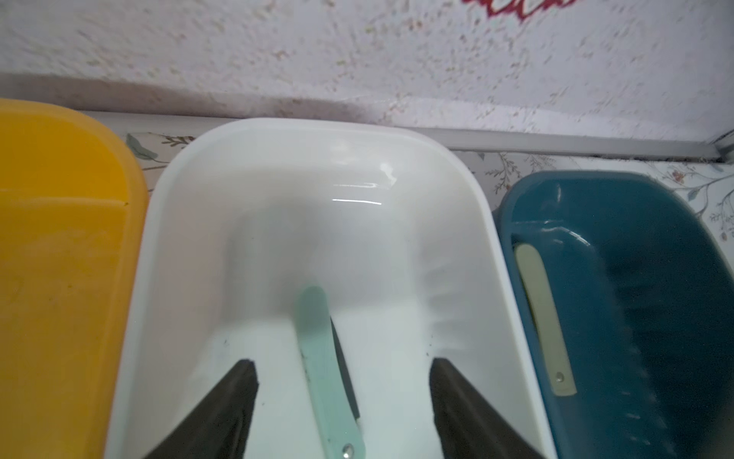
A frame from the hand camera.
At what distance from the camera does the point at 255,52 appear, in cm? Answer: 17.7 cm.
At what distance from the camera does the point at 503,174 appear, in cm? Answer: 21.9 cm.
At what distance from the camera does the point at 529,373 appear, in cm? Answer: 11.3 cm.
